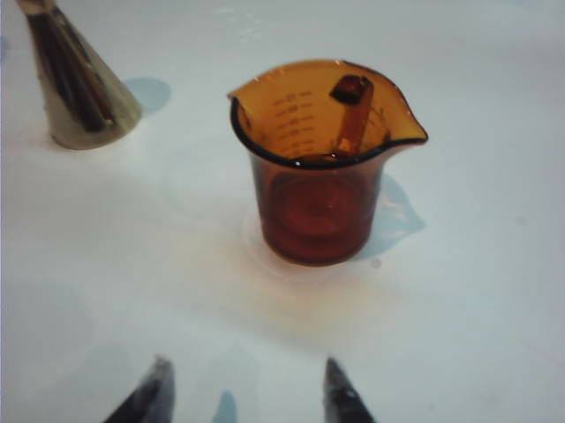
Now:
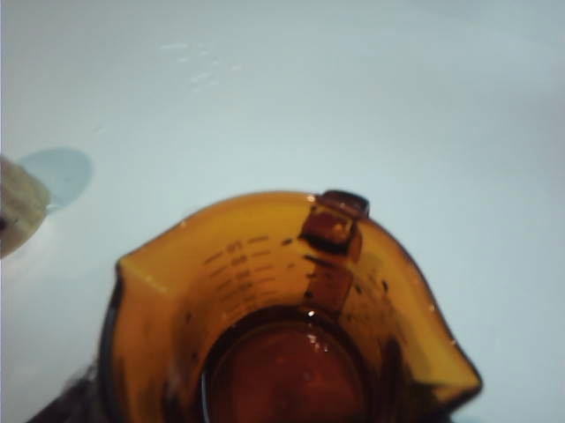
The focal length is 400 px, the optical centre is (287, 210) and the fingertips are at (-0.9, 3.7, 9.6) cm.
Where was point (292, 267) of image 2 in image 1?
[325, 118]
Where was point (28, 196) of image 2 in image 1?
[128, 104]
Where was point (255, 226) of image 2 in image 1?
[304, 82]
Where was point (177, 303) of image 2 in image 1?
[256, 124]
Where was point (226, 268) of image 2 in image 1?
[285, 112]
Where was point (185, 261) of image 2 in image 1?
[262, 99]
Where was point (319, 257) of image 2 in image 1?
[342, 109]
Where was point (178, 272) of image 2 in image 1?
[258, 105]
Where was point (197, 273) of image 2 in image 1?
[268, 111]
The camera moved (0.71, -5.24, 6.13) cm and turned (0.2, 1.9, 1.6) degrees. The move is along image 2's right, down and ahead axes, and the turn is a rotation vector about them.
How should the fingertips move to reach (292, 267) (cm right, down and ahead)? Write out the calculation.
Same point in image 1: (325, 118)
Lens distortion: small
Corrected for the turn = (325, 118) rotated by (-0.2, -1.9, -1.6) degrees = (309, 119)
Parallax in y = 119 - 267 = -148 px
Pixels from centre = 119 - 210 = -91 px
Depth = (focal length * move down - pixels from centre * move ahead) / parallax = (400 * (-5.24) - (-91) * 6.13) / (-148) = (-2096 - (-557.83)) / (-148) = -1538.17 / (-148) = 10.4 cm
Right of the camera = (x - centre x) * depth / focal length = (292 - 287) * 10.4 / 400 = 0.1 cm
Down from the camera = (y - centre y) * depth / focal length = (267 - 210) * 10.4 / 400 = 1.5 cm
Offset = (right, down, depth) - fingertips = (0.1, 1.5, 10.4) - (-0.9, 3.7, 9.6) = (1.0, -2.2, 0.8) cm
Between the fingers? no
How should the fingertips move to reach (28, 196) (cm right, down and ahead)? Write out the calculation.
Same point in image 1: (128, 104)
Lens distortion: small
Corrected for the turn = (128, 104) rotated by (-0.2, -1.9, -1.6) degrees = (110, 109)
Parallax in y = 109 - 196 = -87 px
Pixels from centre = 109 - 210 = -101 px
Depth = (focal length * move down - pixels from centre * move ahead) / parallax = (400 * (-5.24) - (-101) * 6.13) / (-87) = (-2096 - (-619.13)) / (-87) = -1476.87 / (-87) = 17.0 cm
Right of the camera = (x - centre x) * depth / focal length = (28 - 287) * 17.0 / 400 = -11.0 cm
Down from the camera = (y - centre y) * depth / focal length = (196 - 210) * 17.0 / 400 = -0.6 cm
Offset = (right, down, depth) - fingertips = (-11.0, -0.6, 17.0) - (-0.9, 3.7, 9.6) = (-10.1, -4.3, 7.4) cm
Between the fingers? no
